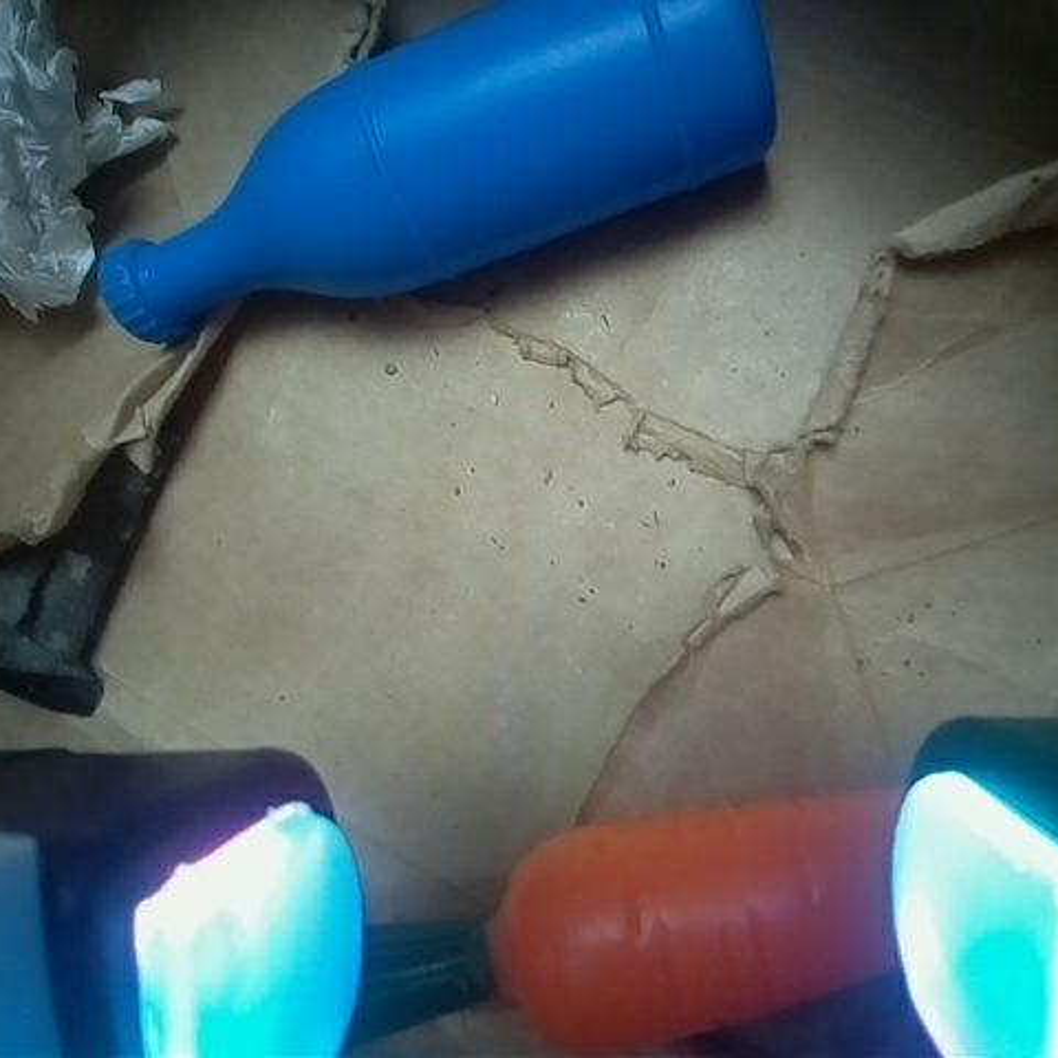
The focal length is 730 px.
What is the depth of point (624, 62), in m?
0.10
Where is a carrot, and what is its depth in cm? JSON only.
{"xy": [640, 935], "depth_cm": 9.1}
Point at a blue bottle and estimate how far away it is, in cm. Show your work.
Position in the image: (536, 120)
Endpoints: (392, 51), (473, 268)
Span in the image = √((473 - 392)² + (268 - 51)²) = 232 px
Actual span ≈ 3.2 cm
Depth = focal length · actual span / span in the image = 730 · 3.2 / 232 = 10.1 cm
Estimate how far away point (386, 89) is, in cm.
10.0
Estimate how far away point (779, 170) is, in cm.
11.7
